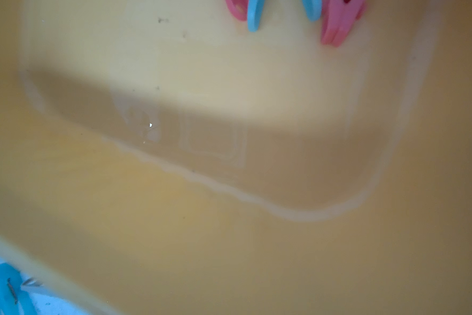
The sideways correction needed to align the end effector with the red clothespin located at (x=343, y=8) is 39 mm right.
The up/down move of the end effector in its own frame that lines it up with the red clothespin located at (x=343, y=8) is 104 mm up.
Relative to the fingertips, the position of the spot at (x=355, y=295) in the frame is lower.
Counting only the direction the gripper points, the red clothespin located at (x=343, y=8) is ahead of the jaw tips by 24 mm.
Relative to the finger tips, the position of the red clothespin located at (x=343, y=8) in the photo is higher.
